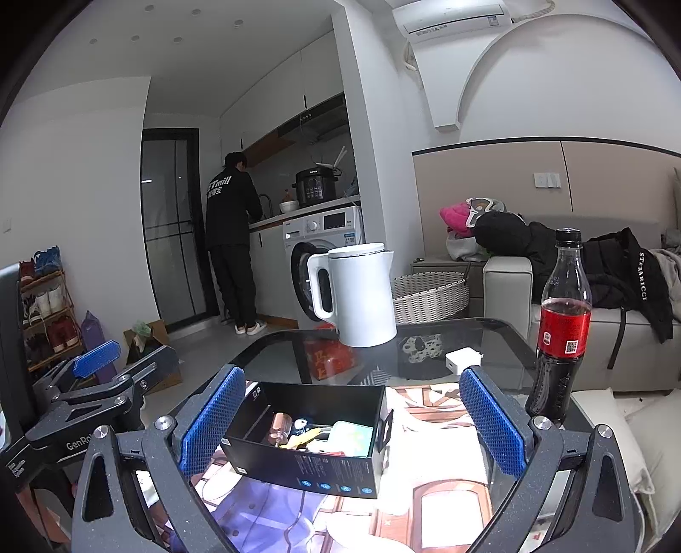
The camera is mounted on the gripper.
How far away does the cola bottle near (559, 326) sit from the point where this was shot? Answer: 20.0 centimetres.
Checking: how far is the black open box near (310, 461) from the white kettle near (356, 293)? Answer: 40.2 centimetres.
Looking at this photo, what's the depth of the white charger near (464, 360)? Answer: 41.8 centimetres.
